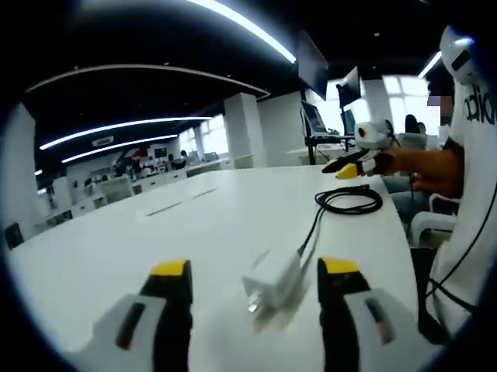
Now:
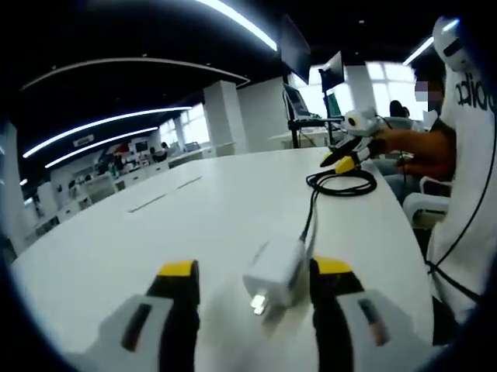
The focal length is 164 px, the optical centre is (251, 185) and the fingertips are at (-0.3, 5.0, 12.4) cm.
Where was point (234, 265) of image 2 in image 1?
[235, 270]
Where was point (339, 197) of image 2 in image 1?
[345, 215]
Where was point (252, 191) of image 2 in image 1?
[262, 206]
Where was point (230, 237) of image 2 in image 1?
[234, 246]
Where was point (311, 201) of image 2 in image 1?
[316, 217]
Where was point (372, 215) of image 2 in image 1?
[374, 233]
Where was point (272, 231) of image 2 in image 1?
[274, 242]
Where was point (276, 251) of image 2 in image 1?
[274, 257]
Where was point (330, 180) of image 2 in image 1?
[338, 199]
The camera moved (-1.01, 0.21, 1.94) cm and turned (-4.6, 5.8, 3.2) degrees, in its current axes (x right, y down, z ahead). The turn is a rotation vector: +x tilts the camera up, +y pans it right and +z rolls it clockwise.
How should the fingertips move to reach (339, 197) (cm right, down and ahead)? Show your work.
Match in image 1: (345, 215)
Lens distortion: too large to triangulate
Estimated depth ~ 24.4 cm
Right of the camera ~ 14.6 cm
Down from the camera ~ 2.0 cm
From the fingertips = (right, down, depth) - fingertips = (14.6, 2.0, 24.4) - (-0.3, 5.0, 12.4) = (14.9, -3.0, 12.0) cm
Between the fingers? no
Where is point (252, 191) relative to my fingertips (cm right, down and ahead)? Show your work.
Match in image 1: (262, 206)
Lens distortion: small
Corrected for the turn = (262, 206) rotated by (4.6, -5.8, -3.2) degrees = (246, 193)
Parallax in x = 246 - 252 = -6 px, too small to triangulate
Estimated depth ~ 35.7 cm
Right of the camera = (x - centre x) * depth / focal length = (252 - 251) * 35.7 / 164 = 0.2 cm
Down from the camera = (y - centre y) * depth / focal length = (191 - 185) * 35.7 / 164 = 1.3 cm
From the fingertips = (right, down, depth) - fingertips = (0.2, 1.3, 35.7) - (-0.3, 5.0, 12.4) = (0.5, -3.7, 23.3) cm
Between the fingers? no
